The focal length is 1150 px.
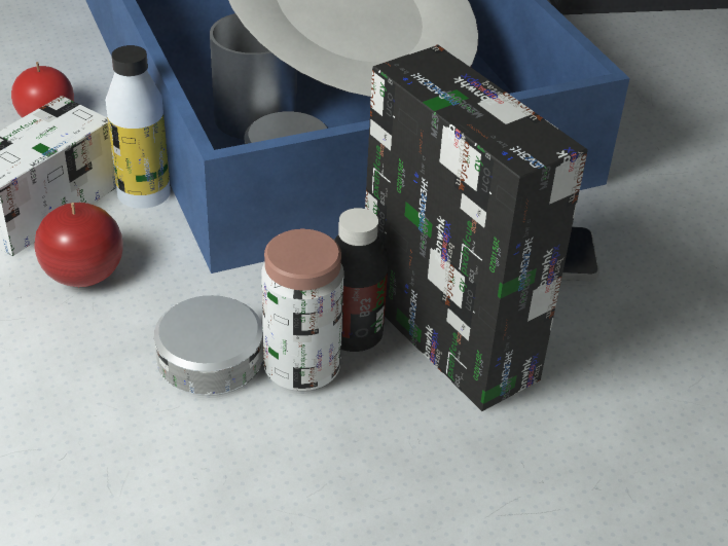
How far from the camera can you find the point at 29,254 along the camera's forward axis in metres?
1.011

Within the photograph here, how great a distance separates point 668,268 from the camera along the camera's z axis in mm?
1032

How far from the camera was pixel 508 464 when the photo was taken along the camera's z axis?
0.853m

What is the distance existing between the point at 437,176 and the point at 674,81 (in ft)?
1.829

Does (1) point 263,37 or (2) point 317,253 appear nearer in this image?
(2) point 317,253

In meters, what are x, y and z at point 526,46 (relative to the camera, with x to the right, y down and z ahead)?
(0.168, -0.234, 1.188)

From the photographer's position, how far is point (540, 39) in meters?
1.159

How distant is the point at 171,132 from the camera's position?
103.0 cm

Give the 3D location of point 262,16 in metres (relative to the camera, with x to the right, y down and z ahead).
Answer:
(-0.094, -0.238, 1.067)

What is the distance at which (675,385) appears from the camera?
3.025 ft

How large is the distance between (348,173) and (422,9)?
262 millimetres

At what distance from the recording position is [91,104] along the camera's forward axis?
3.920ft

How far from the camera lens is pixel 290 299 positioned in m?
0.831

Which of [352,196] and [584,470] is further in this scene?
[352,196]

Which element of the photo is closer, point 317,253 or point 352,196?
point 317,253

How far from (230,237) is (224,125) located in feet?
0.682

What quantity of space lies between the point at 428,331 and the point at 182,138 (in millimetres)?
273
